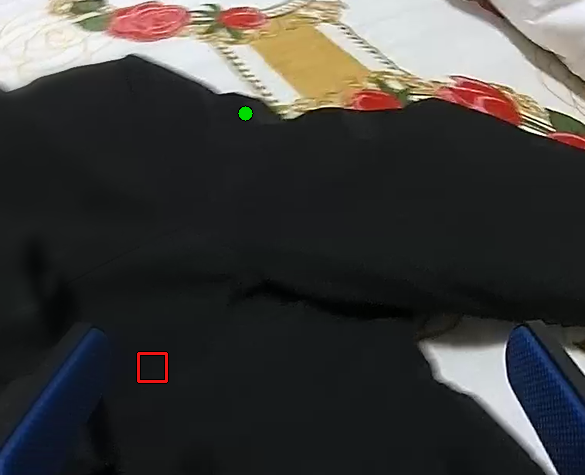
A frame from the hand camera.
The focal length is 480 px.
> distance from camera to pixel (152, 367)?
around 21.3 cm
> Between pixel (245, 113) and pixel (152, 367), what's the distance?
around 18.5 cm
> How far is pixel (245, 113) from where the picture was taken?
around 32.0 cm
